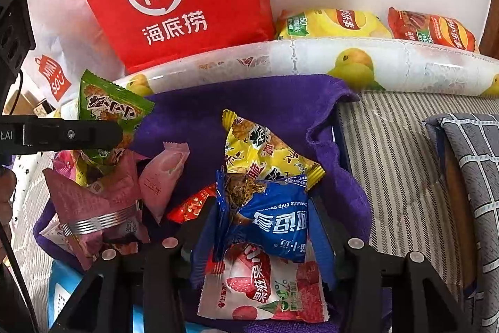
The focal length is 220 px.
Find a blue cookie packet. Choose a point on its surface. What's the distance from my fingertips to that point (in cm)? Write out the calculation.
Where the fingertips would meet: at (265, 206), depth ≈ 12.9 cm
Blue cookie packet: at (271, 220), depth ≈ 10.6 cm
Forward = object depth - fingertip depth = 10.6 - 12.9 = -2.3 cm
Right of the fingertips ≈ 0.3 cm
Down from the fingertips ≈ 0.1 cm
Straight-line distance = sqrt(forward^2 + right^2 + down^2) = sqrt((-2.3)^2 + 0.3^2 + 0.1^2) = 2.3 cm
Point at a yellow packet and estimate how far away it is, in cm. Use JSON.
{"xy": [312, 22], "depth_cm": 23.8}
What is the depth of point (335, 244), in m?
0.075
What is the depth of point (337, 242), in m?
0.076
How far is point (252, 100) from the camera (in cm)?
20.6
